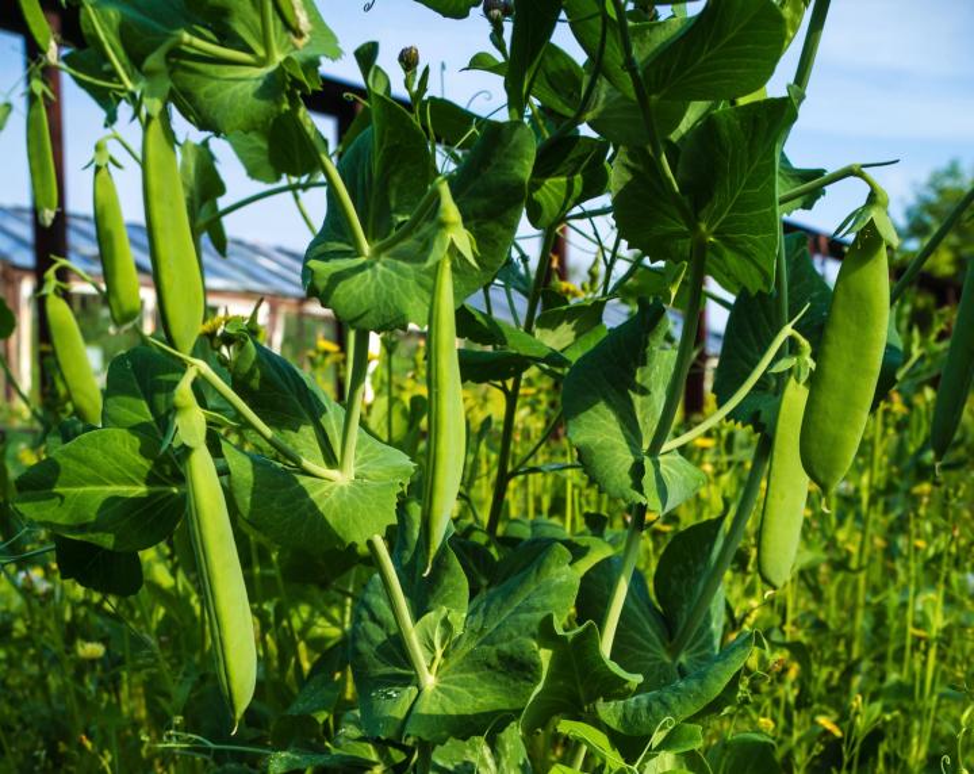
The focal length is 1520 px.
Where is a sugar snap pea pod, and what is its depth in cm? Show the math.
Position in the image: (217, 560)
Endpoints: (187, 374), (236, 725)
Size in pixels = sqrt((236 - 187)^2 + (725 - 374)^2) = 354 px
Real size ≈ 8.6 cm
Depth = focal length * real size / size in pixels = 1520 * 8.6 / 354 = 36.9 cm
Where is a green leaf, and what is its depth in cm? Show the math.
Position in the image: (410, 261)
Endpoints: (326, 305), (532, 158)
Size in pixels = sqrt((532 - 326)^2 + (305 - 158)^2) = 253 px
Real size ≈ 6.8 cm
Depth = focal length * real size / size in pixels = 1520 * 6.8 / 253 = 40.9 cm
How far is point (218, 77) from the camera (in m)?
0.387
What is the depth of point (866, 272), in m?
0.394
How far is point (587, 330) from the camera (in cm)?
53.6
